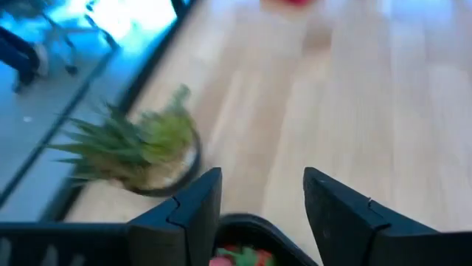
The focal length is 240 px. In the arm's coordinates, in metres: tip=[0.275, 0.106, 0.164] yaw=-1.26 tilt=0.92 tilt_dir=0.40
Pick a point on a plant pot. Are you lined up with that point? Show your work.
Plant pot: at (167, 189)
Spot straight below the gripper: (268, 234)
Gap right in the picture ~ -0.105 m
Gap up in the picture ~ 0.048 m
Picture right, in the arm's axes = (cos(yaw), sin(yaw)) = (cos(-1.26), sin(-1.26)) = (0.306, -0.952)
Picture up, in the arm's axes = (-sin(yaw), cos(yaw)) = (0.952, 0.306)
Move = gap right * picture right + gap up * picture up = -0.105 * (0.306, -0.952) + 0.048 * (0.952, 0.306) = (0.014, 0.115) m
Target = tip + move = (0.275, 0.106) + (0.014, 0.115) = (0.289, 0.221) m
Distance to move = sqrt(0.014**2 + 0.115**2) = 0.116 m
Lined up (within 0.02 m)? 0.116 >= 0.02, so no
